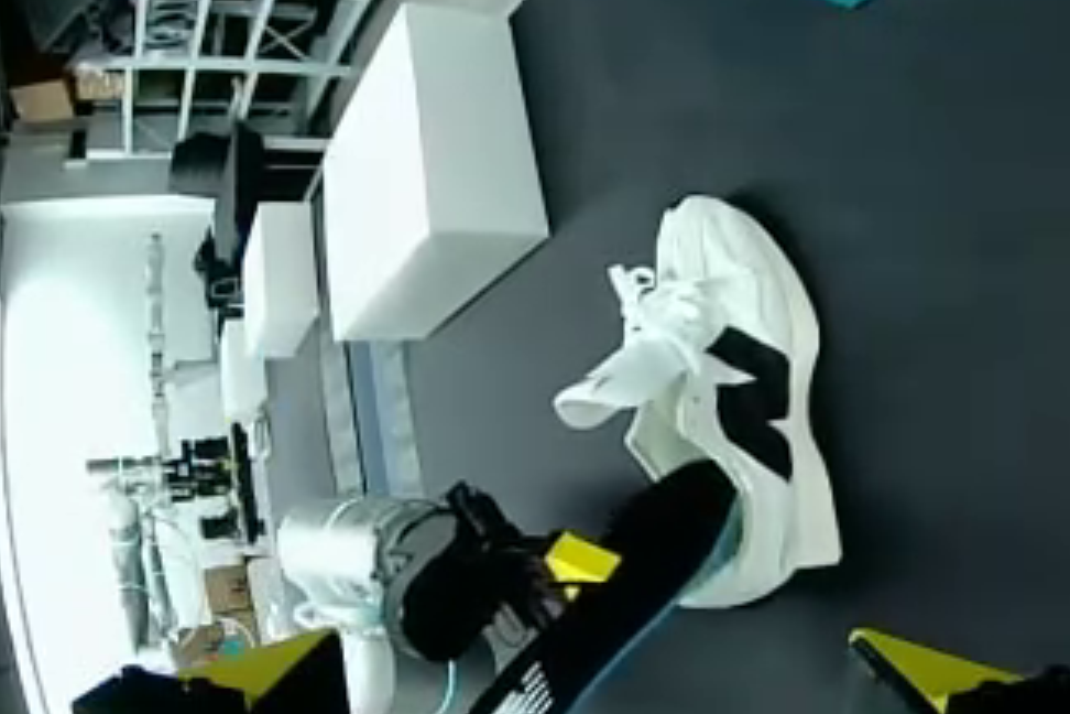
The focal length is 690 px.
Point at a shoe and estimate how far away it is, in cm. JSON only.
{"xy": [714, 361], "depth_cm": 44.3}
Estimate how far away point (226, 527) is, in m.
3.821
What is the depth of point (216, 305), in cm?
355.2
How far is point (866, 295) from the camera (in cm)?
43.0
